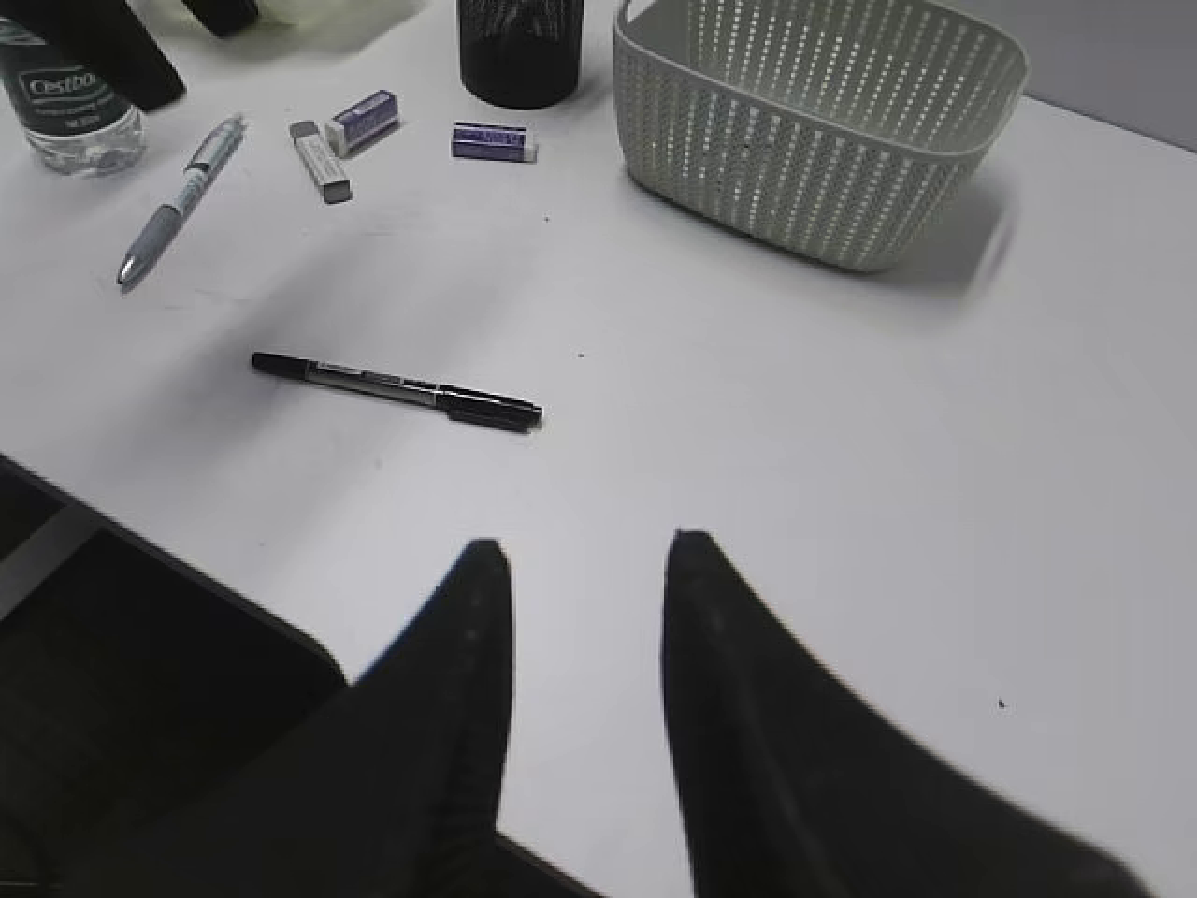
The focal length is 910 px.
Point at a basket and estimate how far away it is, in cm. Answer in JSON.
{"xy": [820, 126], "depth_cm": 43.7}
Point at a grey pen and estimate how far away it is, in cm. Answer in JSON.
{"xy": [169, 219], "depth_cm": 47.7}
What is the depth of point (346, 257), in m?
0.48
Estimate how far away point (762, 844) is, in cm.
6.8
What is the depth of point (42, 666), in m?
1.04
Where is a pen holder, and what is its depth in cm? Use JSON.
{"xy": [520, 45], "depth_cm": 54.8}
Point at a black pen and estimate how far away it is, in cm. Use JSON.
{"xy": [472, 406], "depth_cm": 41.8}
